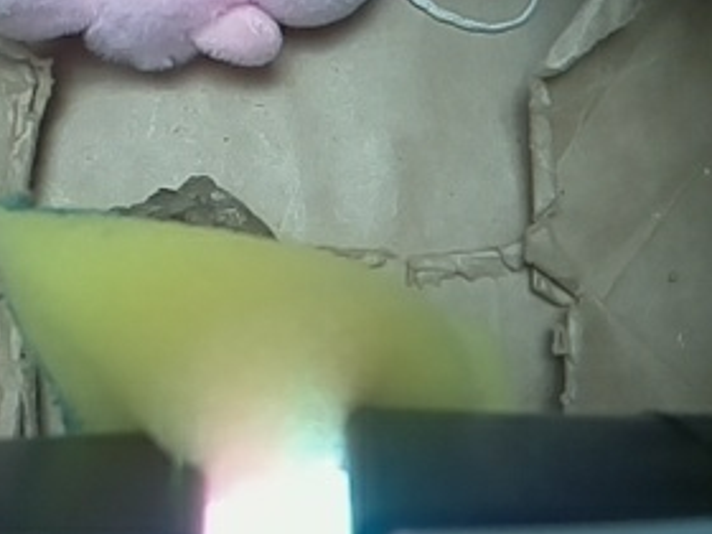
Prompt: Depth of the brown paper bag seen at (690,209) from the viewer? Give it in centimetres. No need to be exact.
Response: 19 centimetres

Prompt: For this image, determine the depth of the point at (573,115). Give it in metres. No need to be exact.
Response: 0.18 metres

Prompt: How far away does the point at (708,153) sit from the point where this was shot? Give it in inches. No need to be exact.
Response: 7 inches

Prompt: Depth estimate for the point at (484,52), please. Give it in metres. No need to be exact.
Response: 0.18 metres

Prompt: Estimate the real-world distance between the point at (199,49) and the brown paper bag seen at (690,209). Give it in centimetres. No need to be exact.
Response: 11 centimetres

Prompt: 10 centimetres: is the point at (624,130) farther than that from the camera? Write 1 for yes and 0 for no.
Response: 1

